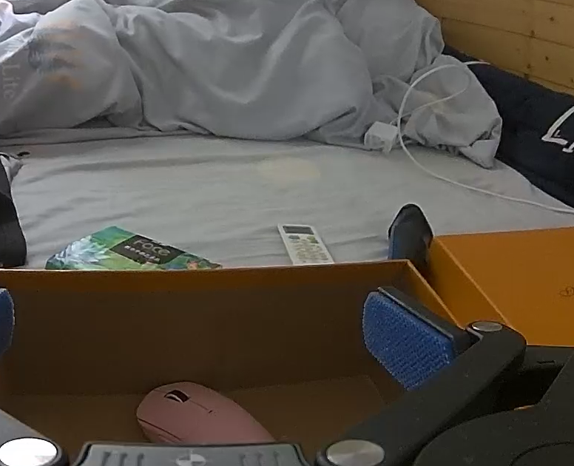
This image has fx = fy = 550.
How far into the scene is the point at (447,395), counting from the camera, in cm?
8.2 cm
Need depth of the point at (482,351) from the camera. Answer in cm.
9.5 cm
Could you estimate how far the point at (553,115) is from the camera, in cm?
93.5 cm
